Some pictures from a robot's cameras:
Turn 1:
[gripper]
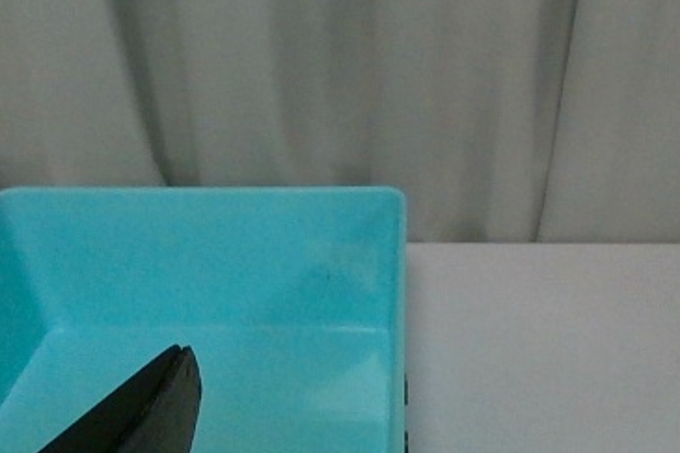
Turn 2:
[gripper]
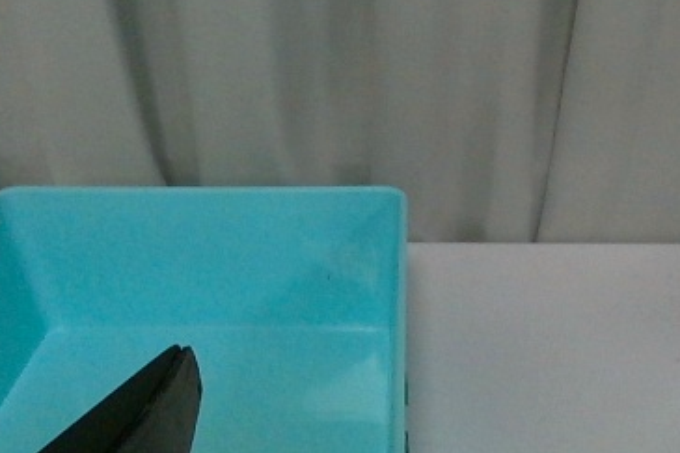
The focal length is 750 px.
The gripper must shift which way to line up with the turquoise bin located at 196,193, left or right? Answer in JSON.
{"result": "left"}
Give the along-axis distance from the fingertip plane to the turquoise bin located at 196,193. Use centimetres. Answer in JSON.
{"result_cm": 29.8}
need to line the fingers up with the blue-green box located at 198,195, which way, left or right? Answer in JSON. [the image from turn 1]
{"result": "left"}
